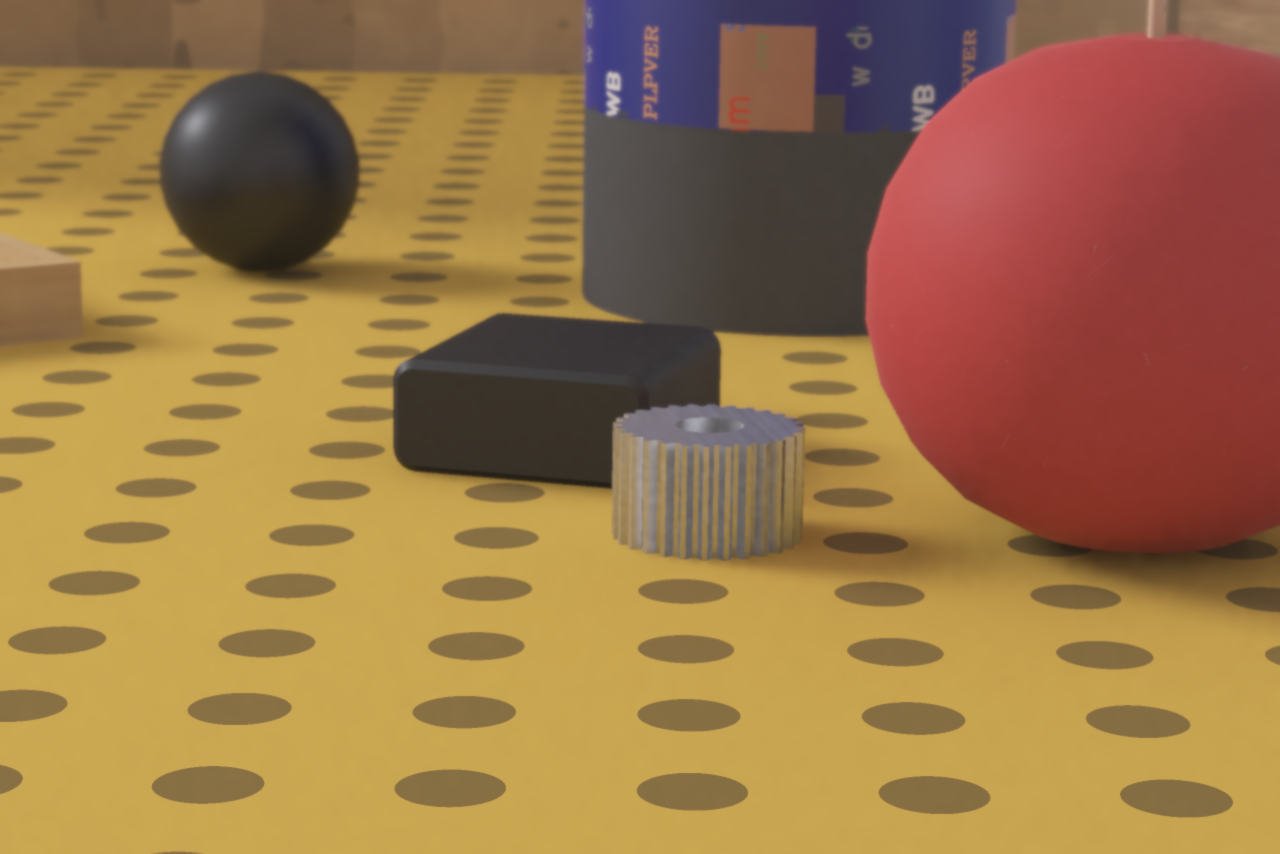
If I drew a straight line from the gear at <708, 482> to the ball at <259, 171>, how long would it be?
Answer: 22.8 cm
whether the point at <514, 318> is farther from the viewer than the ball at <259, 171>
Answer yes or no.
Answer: no
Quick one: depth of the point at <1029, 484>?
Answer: 41.6 cm
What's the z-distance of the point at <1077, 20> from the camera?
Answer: 103.3 cm
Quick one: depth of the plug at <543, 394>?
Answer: 46.9 cm
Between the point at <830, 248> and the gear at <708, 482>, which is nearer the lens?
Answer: the gear at <708, 482>
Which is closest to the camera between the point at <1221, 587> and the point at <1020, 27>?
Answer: the point at <1221, 587>
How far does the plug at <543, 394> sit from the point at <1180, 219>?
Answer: 11.3 cm
